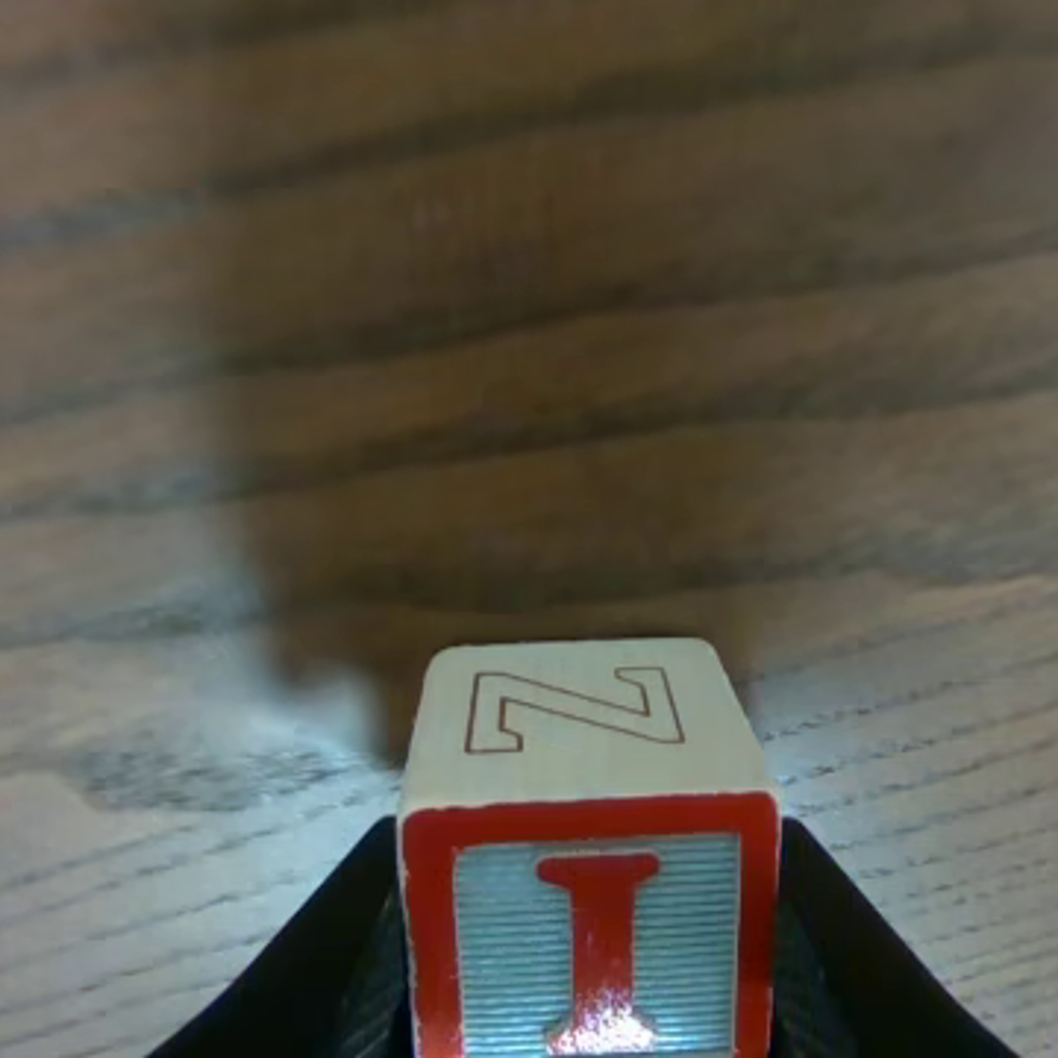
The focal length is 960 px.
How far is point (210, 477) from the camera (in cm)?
9.4
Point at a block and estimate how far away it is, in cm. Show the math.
Pixel: (592, 794)
Opposite edges: (401, 847), (777, 847)
Apparent span = 777 - 401 = 376 px
Physical span ≈ 2.9 cm
Distance = focal length · physical span / apparent span = 960 · 2.9 / 376 = 7.4 cm
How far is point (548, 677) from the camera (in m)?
0.092
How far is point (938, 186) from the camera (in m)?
0.089
